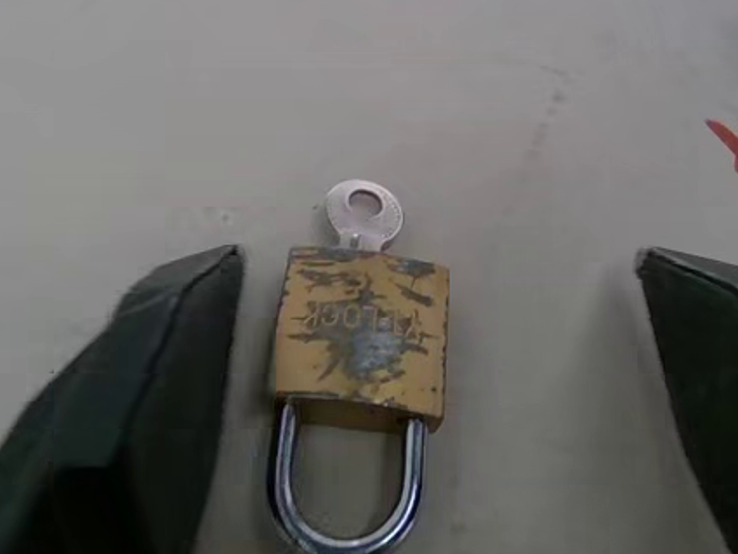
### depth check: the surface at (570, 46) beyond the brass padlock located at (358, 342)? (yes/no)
Yes.

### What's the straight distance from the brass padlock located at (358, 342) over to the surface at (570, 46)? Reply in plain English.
I'd say 8.3 centimetres.

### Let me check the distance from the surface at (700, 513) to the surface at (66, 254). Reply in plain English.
Looks like 9.6 centimetres.

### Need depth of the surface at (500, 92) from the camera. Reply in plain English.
The depth is 12.7 centimetres.

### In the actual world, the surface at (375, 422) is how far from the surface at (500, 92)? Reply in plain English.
Just about 6.9 centimetres.

